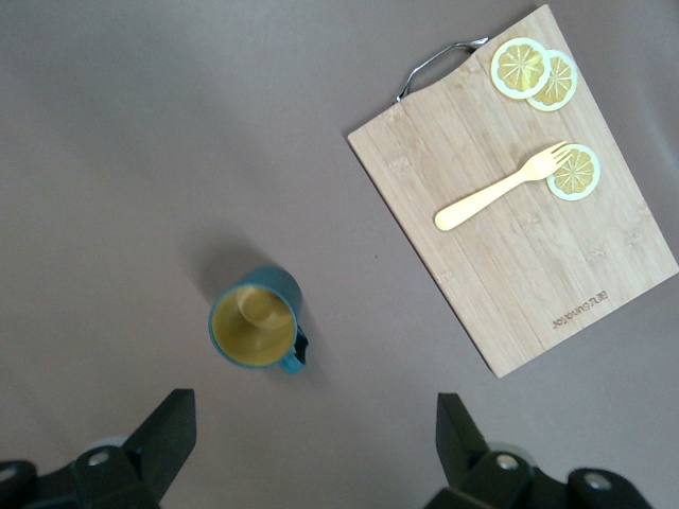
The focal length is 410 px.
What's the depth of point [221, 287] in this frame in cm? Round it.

~47 centimeters.

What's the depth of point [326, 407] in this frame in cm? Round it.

~50 centimeters.

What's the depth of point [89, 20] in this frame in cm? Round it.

~41 centimeters.

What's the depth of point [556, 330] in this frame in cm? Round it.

~47 centimeters.

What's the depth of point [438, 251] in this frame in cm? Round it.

~45 centimeters.

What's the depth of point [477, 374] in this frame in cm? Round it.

~50 centimeters.

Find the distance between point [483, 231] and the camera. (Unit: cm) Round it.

~45 centimeters.

